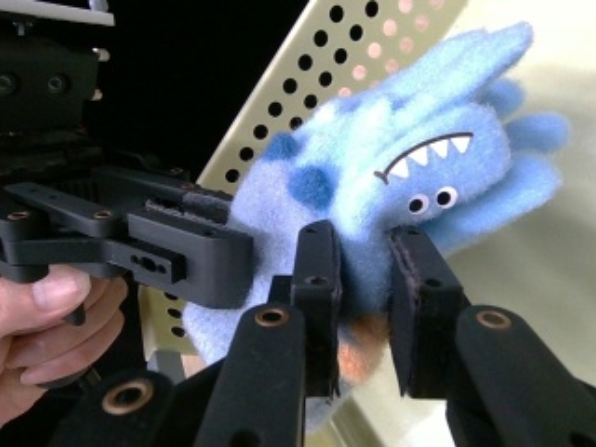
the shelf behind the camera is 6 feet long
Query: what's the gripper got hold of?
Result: a fuzzy blue monster glove
Query: Under 40 cm from the camera, the point at (x=17, y=371)? Answer yes or no.
Result: yes
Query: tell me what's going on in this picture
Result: black gripper jaws are closed around a fuzzy blue item with a cartoon face, while a person's hand works another black gripper on the left.
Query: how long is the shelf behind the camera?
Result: it's 6 feet long.
Query: the glove at (x=408, y=177) further from lens than the point at (x=550, y=272)
Answer yes or no.
Result: no
Query: what depth is the point at (x=298, y=94) at
In centimetres, please. No need to be exact.
Result: Its depth is about 23 cm.
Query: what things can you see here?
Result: a fuzzy blue glove with a monster face, black grippers, a hand and a cream-colored surface with holes in it.
